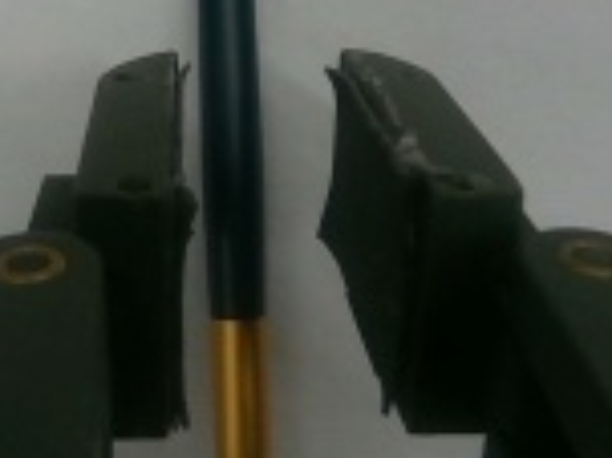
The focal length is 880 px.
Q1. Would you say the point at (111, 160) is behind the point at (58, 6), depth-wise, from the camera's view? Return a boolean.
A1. False

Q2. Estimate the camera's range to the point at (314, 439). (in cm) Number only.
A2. 12.2

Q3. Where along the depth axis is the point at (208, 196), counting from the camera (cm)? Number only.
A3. 11.6

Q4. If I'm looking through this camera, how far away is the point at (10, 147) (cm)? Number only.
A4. 11.3

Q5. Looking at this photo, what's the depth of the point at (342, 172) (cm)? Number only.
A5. 9.8

